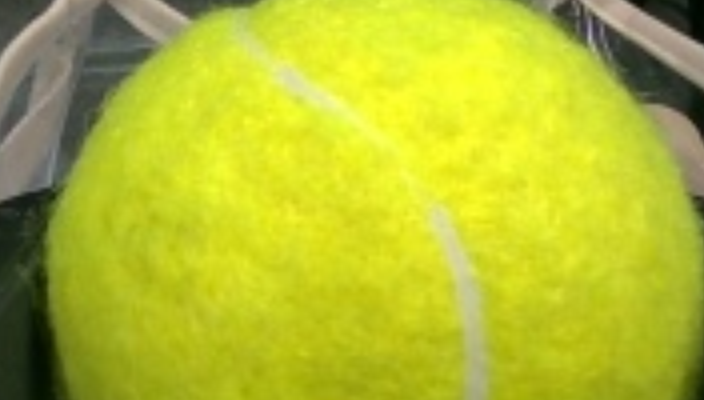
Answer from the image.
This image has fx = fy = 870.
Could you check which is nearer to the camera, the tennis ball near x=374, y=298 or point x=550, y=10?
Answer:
The tennis ball near x=374, y=298 is closer to the camera.
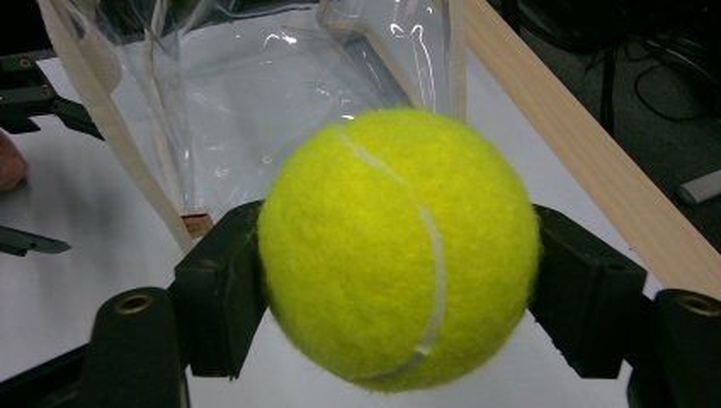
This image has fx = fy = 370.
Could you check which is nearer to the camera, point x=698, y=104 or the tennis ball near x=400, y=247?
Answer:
The tennis ball near x=400, y=247 is closer to the camera.
